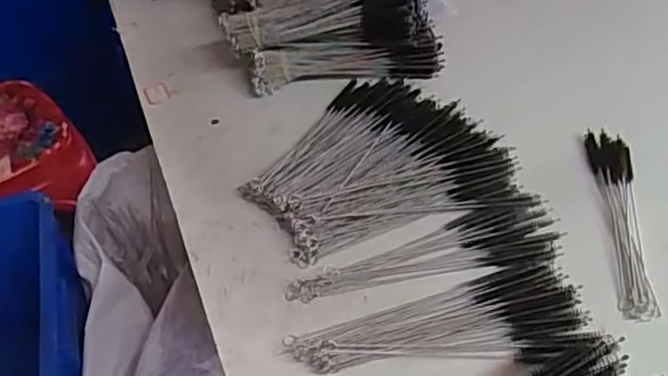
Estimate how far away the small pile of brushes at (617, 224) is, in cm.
54.1
